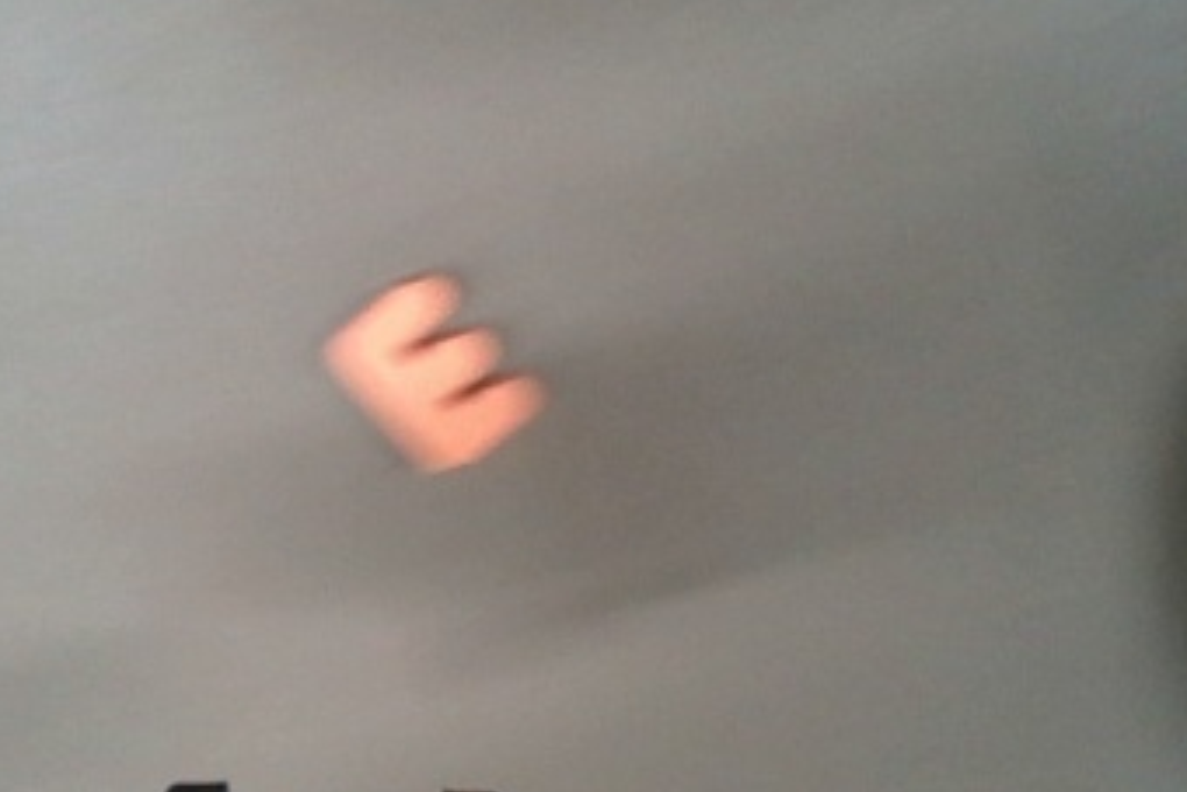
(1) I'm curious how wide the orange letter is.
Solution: about 2.8 centimeters
